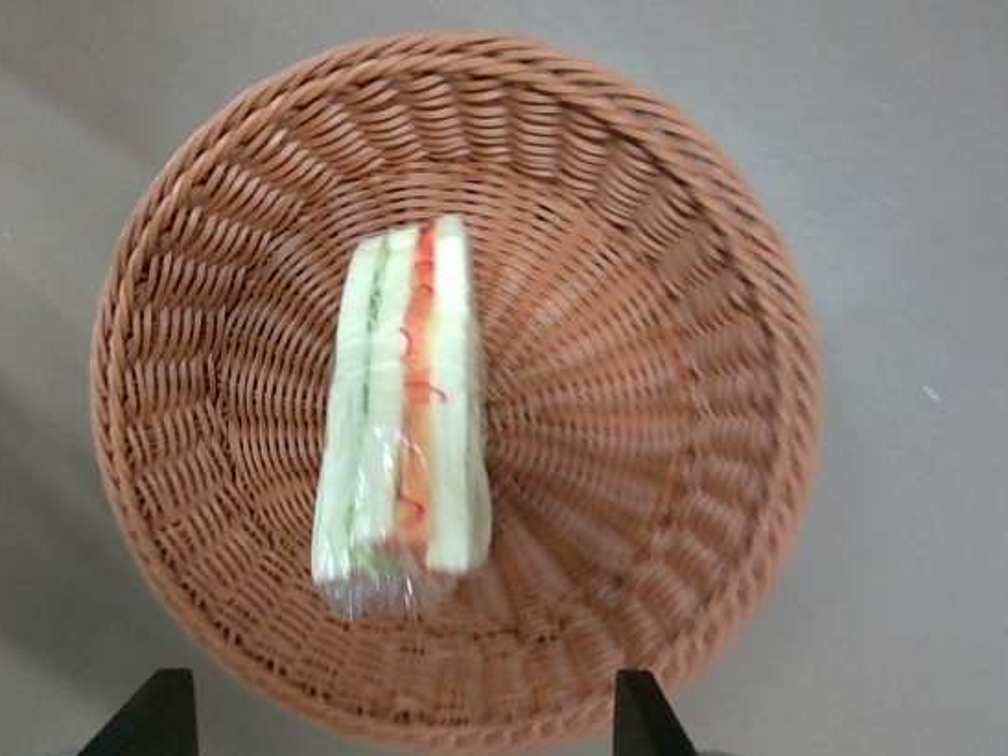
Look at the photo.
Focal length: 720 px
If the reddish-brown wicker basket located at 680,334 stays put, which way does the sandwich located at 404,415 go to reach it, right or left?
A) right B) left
A) right

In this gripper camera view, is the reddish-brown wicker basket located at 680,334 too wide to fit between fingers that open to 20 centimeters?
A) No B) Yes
B) Yes

